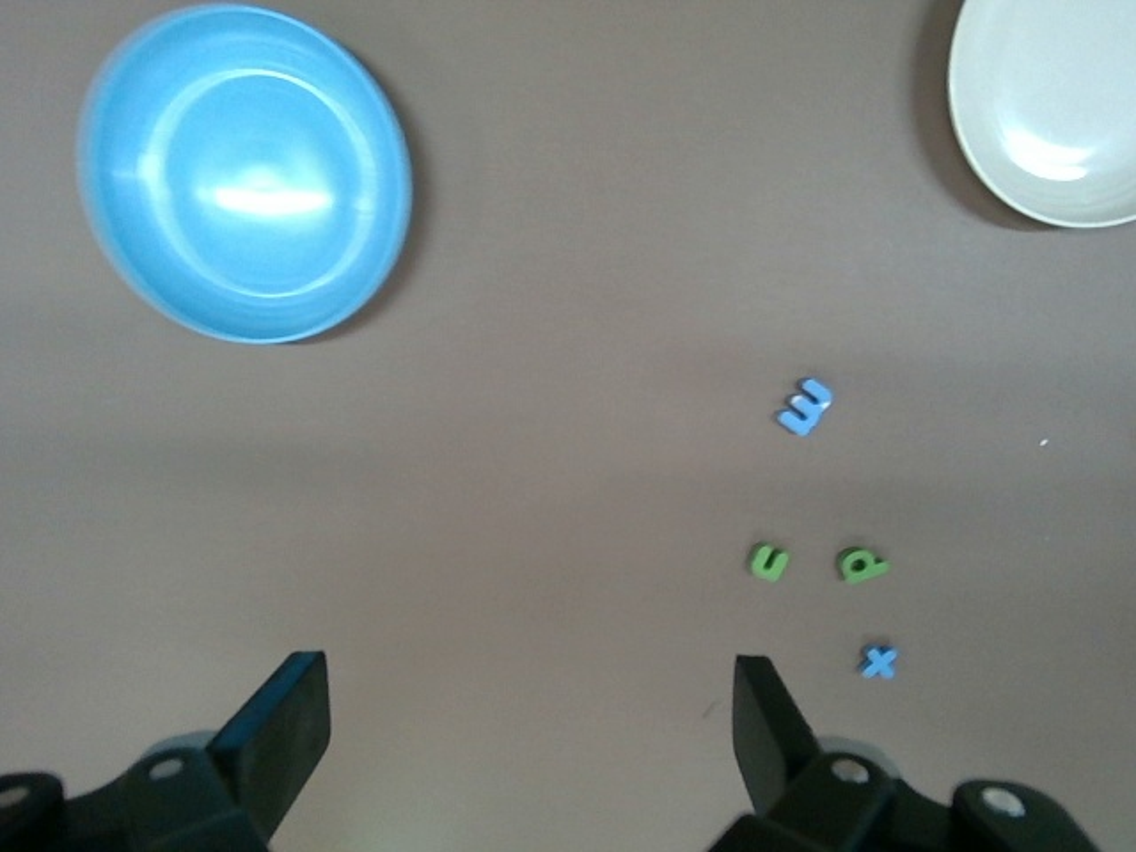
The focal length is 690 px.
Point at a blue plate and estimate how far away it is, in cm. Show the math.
Pixel: (245, 171)
Endpoints: (162, 311), (326, 37)
Apparent size = √((326 - 162)² + (311 - 37)²) = 319 px
Physical size ≈ 19.9 cm
Depth = focal length × physical size / apparent size = 690 × 19.9 / 319 = 43.0 cm
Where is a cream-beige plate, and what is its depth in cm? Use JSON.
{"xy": [1046, 107], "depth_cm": 43.2}
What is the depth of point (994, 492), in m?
0.504
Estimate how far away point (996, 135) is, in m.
0.433
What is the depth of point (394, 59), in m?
0.430
